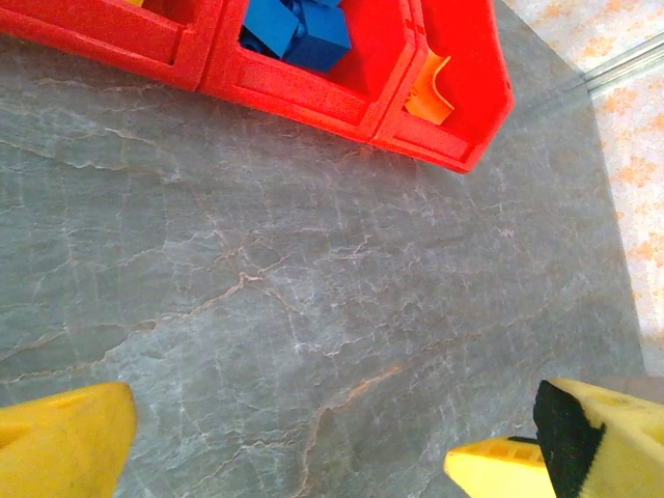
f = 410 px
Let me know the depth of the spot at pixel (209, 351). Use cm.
21.3 centimetres

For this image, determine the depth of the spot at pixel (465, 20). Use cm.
35.9 centimetres

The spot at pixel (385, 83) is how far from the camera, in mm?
263 millimetres

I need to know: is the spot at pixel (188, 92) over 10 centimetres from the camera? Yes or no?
yes

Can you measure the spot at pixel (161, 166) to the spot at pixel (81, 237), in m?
0.056 metres

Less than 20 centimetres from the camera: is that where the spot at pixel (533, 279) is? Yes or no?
no

